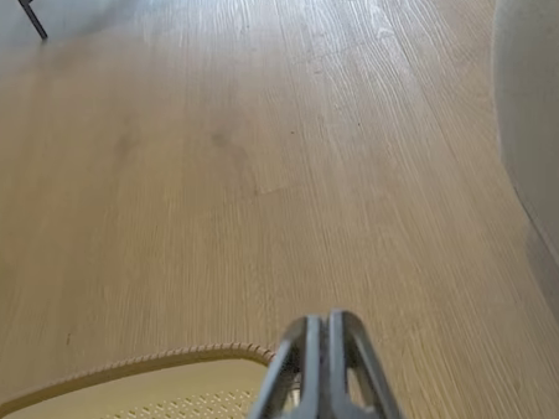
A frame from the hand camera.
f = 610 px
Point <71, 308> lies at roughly 0.776 meters from the camera.
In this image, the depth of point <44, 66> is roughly 1.300 meters.
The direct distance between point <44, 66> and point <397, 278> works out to 0.968 meters.
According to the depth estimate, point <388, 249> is 0.675 meters from the camera.
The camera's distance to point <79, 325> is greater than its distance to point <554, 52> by 0.374 meters.
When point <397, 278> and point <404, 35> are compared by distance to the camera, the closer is point <397, 278>.
